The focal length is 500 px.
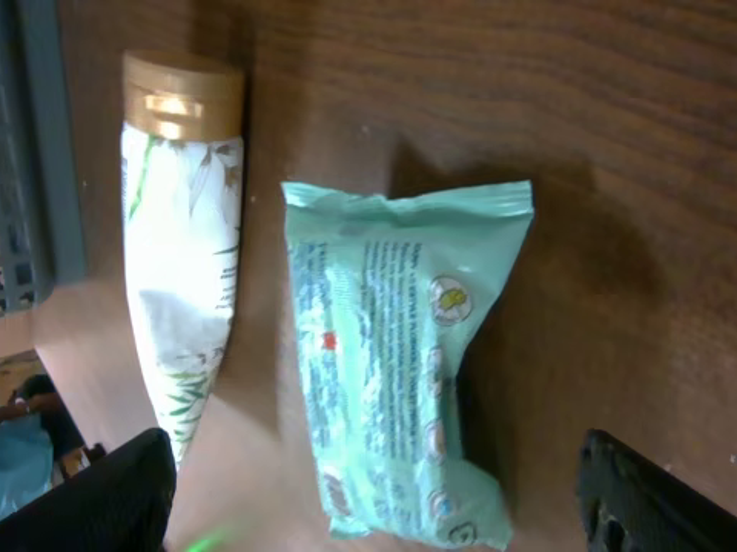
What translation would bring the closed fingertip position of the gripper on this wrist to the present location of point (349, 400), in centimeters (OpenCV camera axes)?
(-0.5, 0.2, 5.1)

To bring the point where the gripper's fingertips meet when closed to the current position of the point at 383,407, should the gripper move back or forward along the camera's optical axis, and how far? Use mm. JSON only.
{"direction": "forward", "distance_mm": 42}

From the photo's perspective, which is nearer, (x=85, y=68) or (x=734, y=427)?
(x=734, y=427)

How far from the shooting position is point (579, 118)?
12.0cm

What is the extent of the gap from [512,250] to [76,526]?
105 mm

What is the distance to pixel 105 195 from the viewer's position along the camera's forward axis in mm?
395

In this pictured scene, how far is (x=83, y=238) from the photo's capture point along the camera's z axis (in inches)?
18.33

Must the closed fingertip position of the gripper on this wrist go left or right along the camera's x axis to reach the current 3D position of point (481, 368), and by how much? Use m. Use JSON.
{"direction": "right", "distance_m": 0.036}

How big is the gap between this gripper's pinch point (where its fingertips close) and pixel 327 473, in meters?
0.07

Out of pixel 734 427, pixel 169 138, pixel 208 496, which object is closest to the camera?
pixel 734 427

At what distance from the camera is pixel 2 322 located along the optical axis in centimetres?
83.3

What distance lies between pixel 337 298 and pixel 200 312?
0.449 feet

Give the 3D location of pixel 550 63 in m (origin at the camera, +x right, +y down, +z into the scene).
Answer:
(0.045, -0.053, 0.122)

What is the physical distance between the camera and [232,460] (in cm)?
31.6

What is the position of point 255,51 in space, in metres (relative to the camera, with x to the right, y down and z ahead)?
(-0.048, -0.095, 0.210)

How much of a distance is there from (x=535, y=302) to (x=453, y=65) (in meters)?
0.07

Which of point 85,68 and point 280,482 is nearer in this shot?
point 280,482

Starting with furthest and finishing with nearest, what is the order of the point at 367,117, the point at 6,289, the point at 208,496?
the point at 6,289, the point at 208,496, the point at 367,117

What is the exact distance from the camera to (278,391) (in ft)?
0.83

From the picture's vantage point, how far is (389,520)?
0.476ft

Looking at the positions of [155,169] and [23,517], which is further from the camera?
[155,169]

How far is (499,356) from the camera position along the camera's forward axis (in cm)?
15.1

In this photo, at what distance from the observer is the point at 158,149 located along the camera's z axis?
20.1 centimetres

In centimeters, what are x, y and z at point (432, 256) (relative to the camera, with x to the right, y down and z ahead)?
(1.6, -0.5, 12.7)

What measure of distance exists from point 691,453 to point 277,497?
224 millimetres

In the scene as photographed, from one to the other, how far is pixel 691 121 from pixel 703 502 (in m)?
0.08
